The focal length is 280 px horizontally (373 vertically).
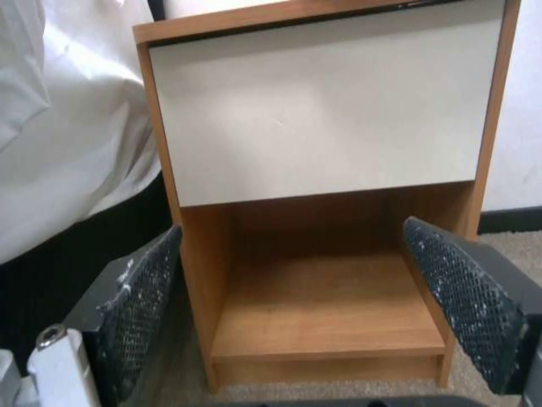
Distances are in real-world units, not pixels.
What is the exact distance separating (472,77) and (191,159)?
32.5 cm

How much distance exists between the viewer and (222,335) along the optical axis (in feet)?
1.612

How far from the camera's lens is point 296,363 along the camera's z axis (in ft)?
1.549

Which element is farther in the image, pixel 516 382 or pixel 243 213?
pixel 243 213

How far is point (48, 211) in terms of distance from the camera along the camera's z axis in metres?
0.244

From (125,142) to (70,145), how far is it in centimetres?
9.5

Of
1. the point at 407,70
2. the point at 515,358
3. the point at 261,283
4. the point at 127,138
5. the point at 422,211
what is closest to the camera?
the point at 515,358

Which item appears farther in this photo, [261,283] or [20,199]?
[261,283]

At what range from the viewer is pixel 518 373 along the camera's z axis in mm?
73

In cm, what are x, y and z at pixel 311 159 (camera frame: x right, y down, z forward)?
(4.9, -4.4, 33.5)

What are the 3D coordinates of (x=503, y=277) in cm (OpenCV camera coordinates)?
(6.8, 1.5, 8.0)

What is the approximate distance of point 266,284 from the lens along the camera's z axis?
1.877 ft

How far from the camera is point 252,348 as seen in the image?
1.530 feet

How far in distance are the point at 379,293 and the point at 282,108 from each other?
34.9 centimetres

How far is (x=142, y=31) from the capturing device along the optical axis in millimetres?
290

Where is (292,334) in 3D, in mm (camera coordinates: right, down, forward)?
(37, 165, 478)

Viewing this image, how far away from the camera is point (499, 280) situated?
0.260ft

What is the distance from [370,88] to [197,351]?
47.7 cm

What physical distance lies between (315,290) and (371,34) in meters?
0.367

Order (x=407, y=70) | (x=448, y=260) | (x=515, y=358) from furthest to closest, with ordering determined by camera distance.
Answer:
(x=407, y=70) → (x=448, y=260) → (x=515, y=358)

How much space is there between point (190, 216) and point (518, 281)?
0.376 m

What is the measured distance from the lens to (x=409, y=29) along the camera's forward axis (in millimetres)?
281

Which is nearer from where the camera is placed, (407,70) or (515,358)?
(515,358)
